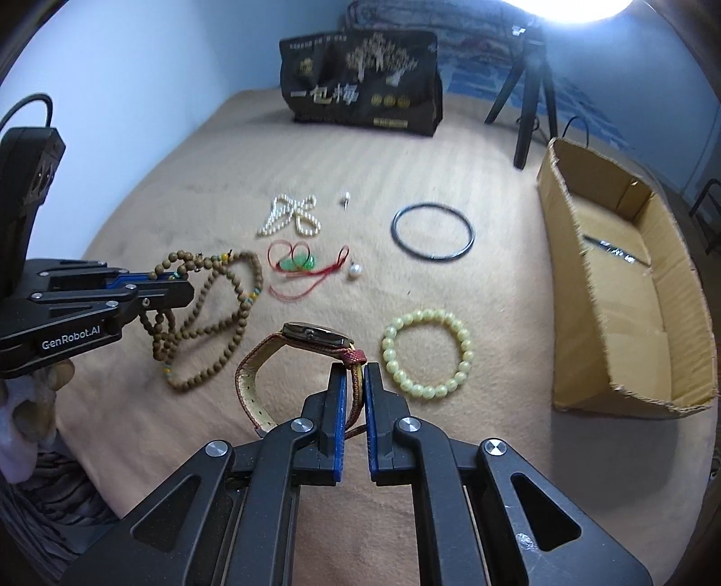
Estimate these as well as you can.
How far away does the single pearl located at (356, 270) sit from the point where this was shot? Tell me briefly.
0.204 m or so.
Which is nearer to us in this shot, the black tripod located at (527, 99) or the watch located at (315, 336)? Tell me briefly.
Going with the watch.
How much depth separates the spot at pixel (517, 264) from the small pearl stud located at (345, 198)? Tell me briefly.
Roughly 0.055 m.
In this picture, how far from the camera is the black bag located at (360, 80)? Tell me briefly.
The black bag located at (360, 80) sits about 0.282 m away.
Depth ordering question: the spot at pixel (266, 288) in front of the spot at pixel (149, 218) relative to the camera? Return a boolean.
True
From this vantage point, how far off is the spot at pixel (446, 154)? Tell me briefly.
I'd estimate 0.283 m.
